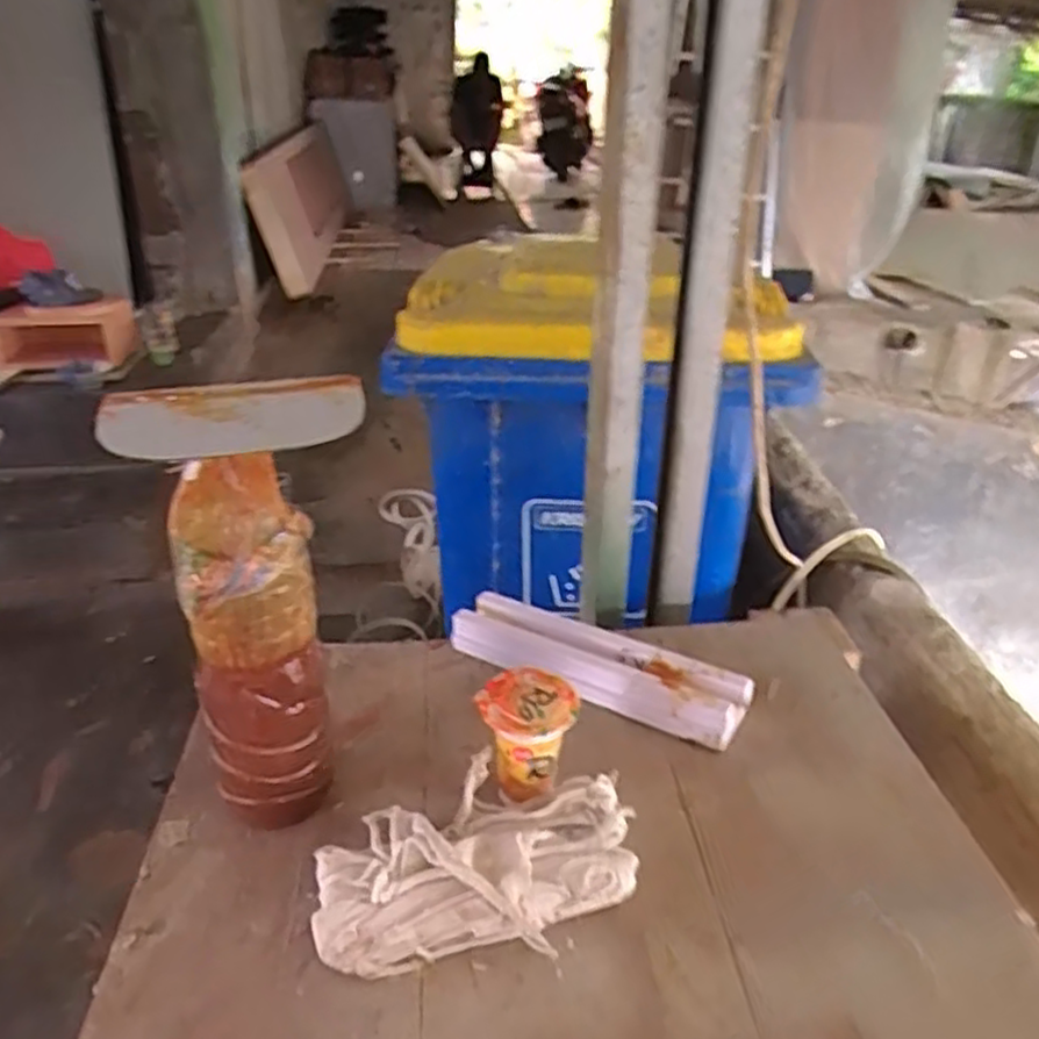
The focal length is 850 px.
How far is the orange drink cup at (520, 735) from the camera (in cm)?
63.8
